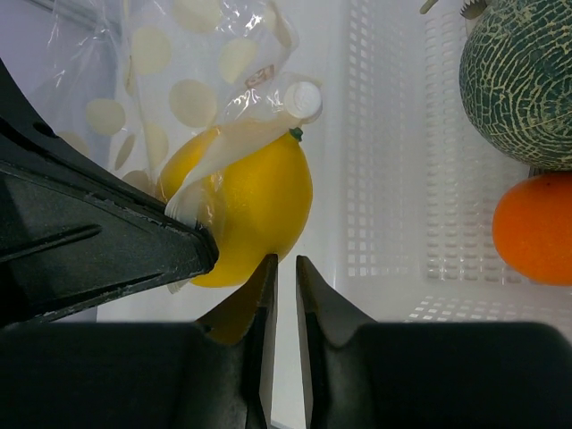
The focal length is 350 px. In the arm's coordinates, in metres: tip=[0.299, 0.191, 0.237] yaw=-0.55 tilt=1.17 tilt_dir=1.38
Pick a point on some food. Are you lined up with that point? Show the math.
Food: pixel (531, 222)
Going straight down, the gripper lands at: (285, 263)
Error right in the image ~ 0.078 m
Error up in the image ~ 0.026 m
Image right, in the arm's axes = (cos(yaw), sin(yaw)) = (cos(-0.55), sin(-0.55)) = (0.853, -0.523)
Image up, in the arm's axes = (-sin(yaw), cos(yaw)) = (0.523, 0.853)
Move = error right * image right + error up * image up = 0.078 * (0.853, -0.523) + 0.026 * (0.523, 0.853) = (0.080, -0.019) m
New position = tip + move = (0.299, 0.191) + (0.080, -0.019) = (0.379, 0.172) m
Length of the move = sqrt(0.080**2 + (-0.019)**2) = 0.082 m
Lined up (within 0.02 m)? 0.082 >= 0.02, so no
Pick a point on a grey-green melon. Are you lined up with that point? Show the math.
Grey-green melon: pixel (515, 76)
Going straight down, the gripper lands at: (285, 263)
Error right in the image ~ 0.084 m
Error up in the image ~ 0.095 m
Image right, in the arm's axes = (cos(yaw), sin(yaw)) = (cos(-0.55), sin(-0.55)) = (0.853, -0.523)
Image up, in the arm's axes = (-sin(yaw), cos(yaw)) = (0.523, 0.853)
Move = error right * image right + error up * image up = 0.084 * (0.853, -0.523) + 0.095 * (0.523, 0.853) = (0.121, 0.037) m
New position = tip + move = (0.299, 0.191) + (0.121, 0.037) = (0.420, 0.228) m
Length of the move = sqrt(0.121**2 + 0.037**2) = 0.127 m
Lined up (within 0.02 m)? 0.127 >= 0.02, so no
